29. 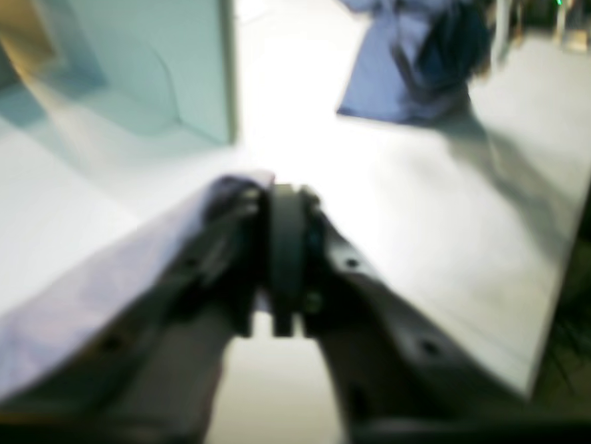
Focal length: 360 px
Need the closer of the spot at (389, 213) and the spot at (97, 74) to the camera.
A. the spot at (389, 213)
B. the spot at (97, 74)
A.
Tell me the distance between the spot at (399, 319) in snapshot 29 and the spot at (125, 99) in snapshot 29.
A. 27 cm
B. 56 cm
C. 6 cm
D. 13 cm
B.
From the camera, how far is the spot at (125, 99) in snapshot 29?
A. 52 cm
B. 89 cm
A.
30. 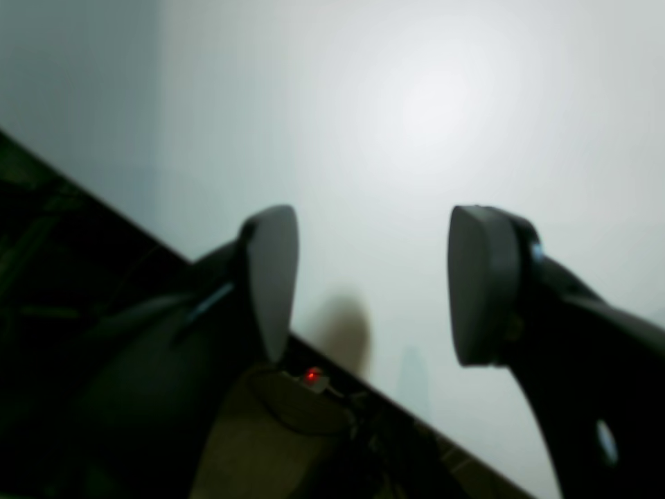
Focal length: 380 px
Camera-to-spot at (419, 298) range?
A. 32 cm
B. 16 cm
B.
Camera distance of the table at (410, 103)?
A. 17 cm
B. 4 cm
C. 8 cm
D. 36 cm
A.
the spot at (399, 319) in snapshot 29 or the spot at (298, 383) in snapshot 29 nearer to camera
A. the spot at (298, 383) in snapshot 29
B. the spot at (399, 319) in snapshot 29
B.
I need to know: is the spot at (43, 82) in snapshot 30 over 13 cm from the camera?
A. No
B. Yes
B.
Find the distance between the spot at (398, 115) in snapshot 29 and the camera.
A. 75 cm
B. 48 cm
B.
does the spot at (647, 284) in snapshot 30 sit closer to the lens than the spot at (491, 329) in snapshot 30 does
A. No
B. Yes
A.
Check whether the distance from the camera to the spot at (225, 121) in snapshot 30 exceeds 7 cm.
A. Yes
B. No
A.
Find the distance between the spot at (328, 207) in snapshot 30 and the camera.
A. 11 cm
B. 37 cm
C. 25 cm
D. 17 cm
D.
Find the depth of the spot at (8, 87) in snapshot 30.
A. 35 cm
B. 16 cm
B.
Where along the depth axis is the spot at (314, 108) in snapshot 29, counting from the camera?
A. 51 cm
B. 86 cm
A.
